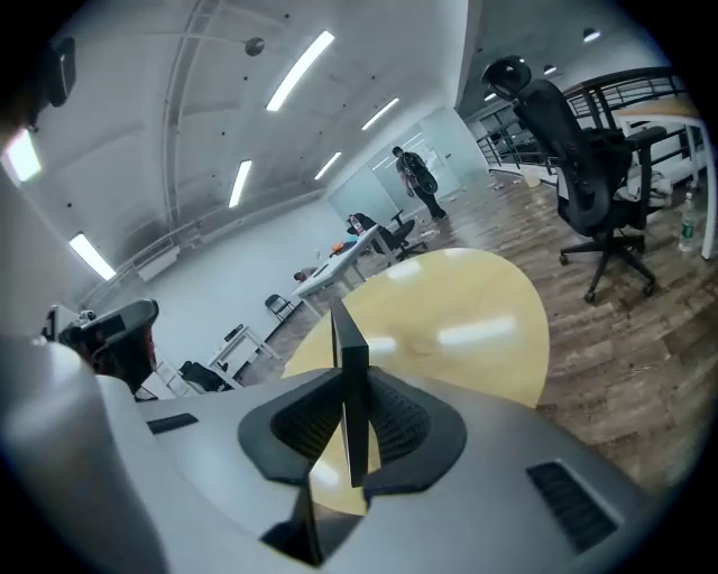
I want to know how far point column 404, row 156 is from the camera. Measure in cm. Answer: Maybe 255.8 cm.
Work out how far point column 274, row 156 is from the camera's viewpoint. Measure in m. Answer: The depth is 3.607 m.
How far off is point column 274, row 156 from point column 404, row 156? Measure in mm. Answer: Just about 3396 mm.
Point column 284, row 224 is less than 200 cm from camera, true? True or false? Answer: false
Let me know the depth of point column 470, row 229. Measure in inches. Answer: Point column 470, row 229 sits about 78.6 in away.
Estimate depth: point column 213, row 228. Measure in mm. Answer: Point column 213, row 228 sits about 3172 mm away.
